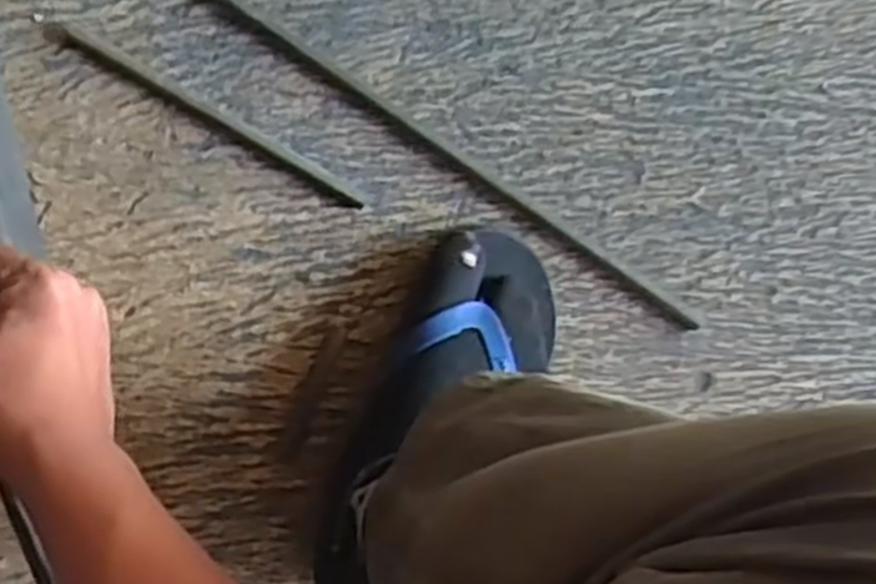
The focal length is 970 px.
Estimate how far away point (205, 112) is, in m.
0.636
